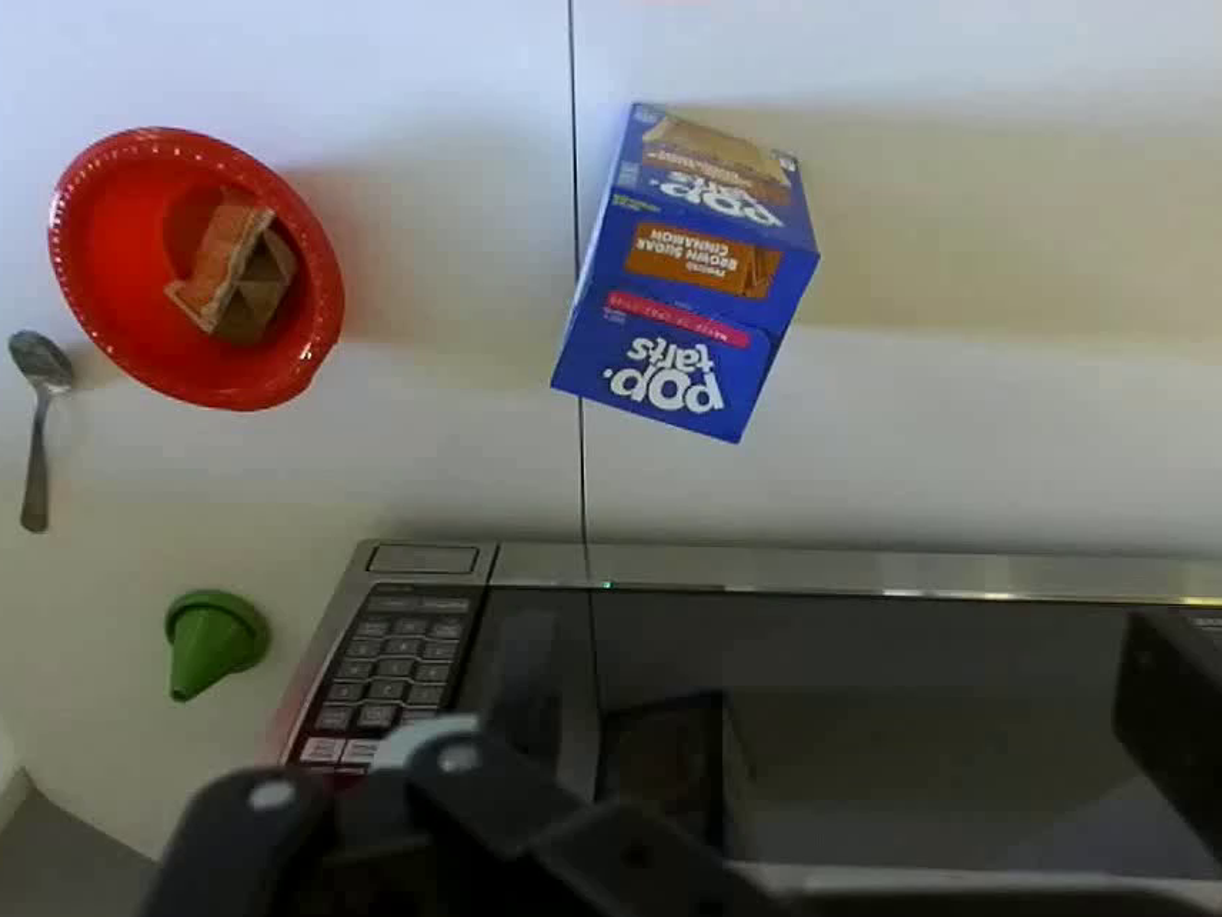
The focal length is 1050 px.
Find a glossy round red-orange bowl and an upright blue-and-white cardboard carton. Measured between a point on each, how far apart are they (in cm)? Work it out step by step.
Glossy round red-orange bowl: at (122, 272), depth ~ 56.3 cm
Upright blue-and-white cardboard carton: at (685, 277), depth ~ 43.2 cm
Offset in the image plane ~ 30.0 cm
Depth offset = 56.3 - 43.2 = 13.1 cm
Straight-line distance = sqrt(offset in the image plane**2 + depth offset**2) = sqrt(30.0**2 + 13.1**2) = 32.7 cm
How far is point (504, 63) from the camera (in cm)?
51.6
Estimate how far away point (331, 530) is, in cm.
68.1
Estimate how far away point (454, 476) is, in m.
0.652
